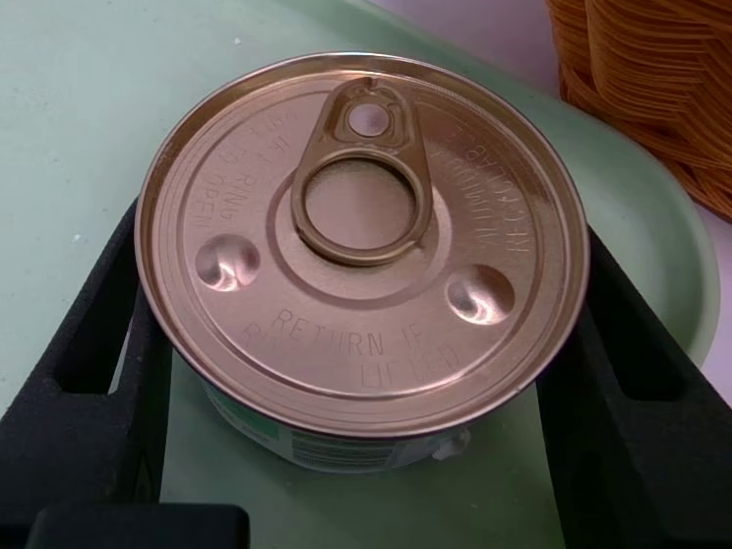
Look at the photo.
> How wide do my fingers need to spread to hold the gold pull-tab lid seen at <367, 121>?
My estimate is 2.0 centimetres.
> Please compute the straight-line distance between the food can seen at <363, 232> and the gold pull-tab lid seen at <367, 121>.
It's about 2.0 centimetres.
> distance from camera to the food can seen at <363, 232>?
That's 9.4 centimetres.
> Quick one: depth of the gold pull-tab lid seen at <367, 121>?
That's 10.3 centimetres.
